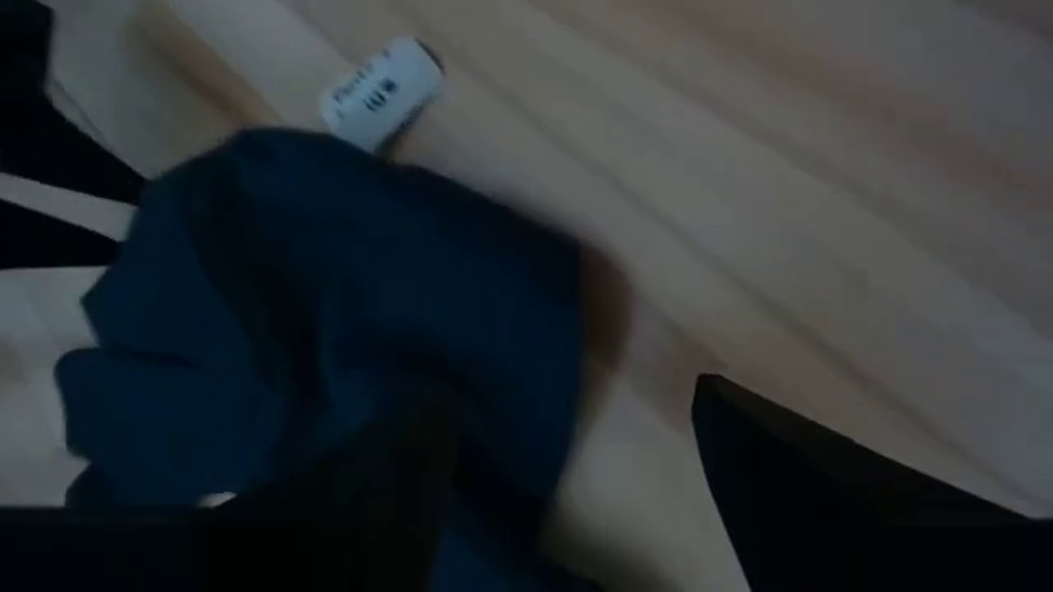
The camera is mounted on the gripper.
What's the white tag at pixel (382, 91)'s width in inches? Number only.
1.2
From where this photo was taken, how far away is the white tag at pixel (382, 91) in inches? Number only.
8.6
